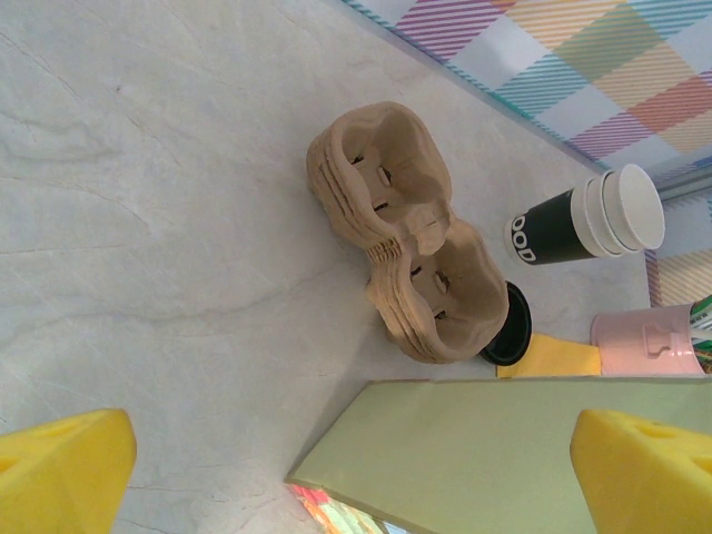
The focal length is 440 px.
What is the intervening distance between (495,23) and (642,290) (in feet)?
1.597

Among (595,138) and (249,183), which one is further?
(595,138)

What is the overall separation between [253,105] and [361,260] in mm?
167

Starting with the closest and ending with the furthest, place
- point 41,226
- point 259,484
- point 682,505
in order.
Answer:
point 682,505 < point 41,226 < point 259,484

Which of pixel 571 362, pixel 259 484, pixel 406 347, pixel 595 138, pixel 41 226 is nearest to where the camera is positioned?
pixel 41 226

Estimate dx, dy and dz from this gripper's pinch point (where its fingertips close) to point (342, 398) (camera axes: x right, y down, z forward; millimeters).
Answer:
(-7, 74, 272)

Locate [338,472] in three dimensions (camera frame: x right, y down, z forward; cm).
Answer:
(-0.7, 13.3, 28.5)

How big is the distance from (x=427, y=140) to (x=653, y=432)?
31.9cm

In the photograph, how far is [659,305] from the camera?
0.771 meters

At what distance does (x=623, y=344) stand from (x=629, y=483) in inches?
22.33

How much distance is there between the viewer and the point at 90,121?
0.303 metres

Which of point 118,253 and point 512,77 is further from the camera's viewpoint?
point 512,77

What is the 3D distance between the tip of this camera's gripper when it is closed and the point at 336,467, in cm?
22.1

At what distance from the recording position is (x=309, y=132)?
0.404m

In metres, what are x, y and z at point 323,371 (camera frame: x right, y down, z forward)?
(-0.022, 0.085, 0.361)

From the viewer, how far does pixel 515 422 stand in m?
0.228

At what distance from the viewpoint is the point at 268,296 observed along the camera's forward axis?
34.9 centimetres

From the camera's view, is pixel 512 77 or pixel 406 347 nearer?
pixel 406 347

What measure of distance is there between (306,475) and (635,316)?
0.477 meters

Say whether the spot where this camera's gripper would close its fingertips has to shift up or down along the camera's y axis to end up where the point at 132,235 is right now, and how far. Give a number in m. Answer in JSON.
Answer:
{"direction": "up", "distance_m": 0.058}

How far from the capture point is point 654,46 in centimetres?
51.6

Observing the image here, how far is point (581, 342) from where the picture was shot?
1.889ft

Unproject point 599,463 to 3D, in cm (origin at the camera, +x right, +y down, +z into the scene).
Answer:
(4.9, 3.8, 8.5)

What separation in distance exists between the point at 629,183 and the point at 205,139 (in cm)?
39.4

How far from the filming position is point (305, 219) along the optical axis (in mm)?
382

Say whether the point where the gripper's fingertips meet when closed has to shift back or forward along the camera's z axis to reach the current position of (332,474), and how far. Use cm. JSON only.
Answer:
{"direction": "forward", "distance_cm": 19.4}

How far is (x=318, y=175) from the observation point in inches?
13.08
